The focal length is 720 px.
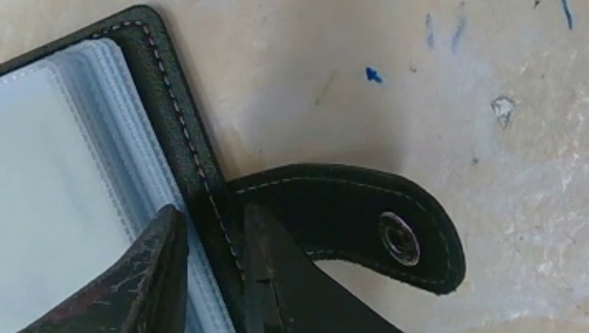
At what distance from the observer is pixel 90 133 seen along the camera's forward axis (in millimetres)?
144

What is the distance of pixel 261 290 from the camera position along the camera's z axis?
0.326 feet

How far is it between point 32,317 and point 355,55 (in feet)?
0.29

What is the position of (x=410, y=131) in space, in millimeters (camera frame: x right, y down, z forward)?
(23, -7, 147)

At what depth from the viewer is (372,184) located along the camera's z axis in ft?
0.48

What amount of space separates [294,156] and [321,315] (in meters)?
0.07

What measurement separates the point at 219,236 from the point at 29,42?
2.35 inches

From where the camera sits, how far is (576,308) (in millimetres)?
151

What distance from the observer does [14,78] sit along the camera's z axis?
144 millimetres

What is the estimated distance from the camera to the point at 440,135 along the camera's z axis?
0.15 metres

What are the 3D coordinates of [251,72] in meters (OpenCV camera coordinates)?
(-0.009, -0.020, 0.148)

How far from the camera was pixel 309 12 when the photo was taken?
0.14 metres

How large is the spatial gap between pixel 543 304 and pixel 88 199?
0.10m

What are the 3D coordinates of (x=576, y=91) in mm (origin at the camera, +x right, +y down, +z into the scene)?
(54, -15, 141)

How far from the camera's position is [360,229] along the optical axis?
0.15 meters

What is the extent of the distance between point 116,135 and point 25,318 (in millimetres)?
46

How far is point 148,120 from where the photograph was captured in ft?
0.48
